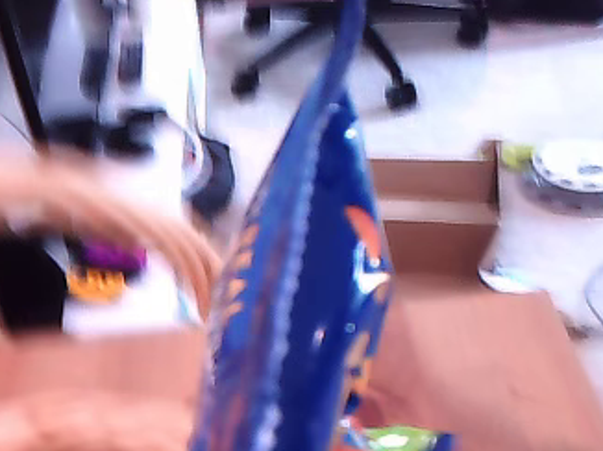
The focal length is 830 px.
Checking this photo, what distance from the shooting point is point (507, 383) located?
43.6 cm

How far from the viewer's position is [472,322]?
0.48 m

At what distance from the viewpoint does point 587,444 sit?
396 mm

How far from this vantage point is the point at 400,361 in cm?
46.4

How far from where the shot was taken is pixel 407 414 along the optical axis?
1.416 feet

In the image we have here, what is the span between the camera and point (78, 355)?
1.709 feet

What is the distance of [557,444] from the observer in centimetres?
39.9
